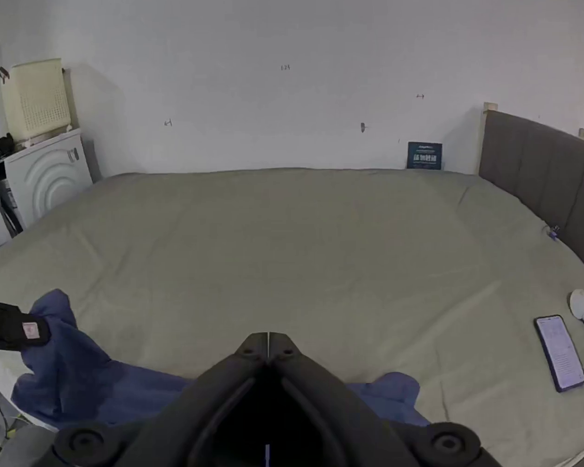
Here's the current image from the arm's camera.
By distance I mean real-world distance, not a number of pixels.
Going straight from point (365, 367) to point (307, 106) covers 1059 mm.
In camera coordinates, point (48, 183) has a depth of 960 mm.
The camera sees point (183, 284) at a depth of 503 mm.
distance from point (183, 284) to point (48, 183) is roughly 1196 mm
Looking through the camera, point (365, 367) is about 346 mm away.
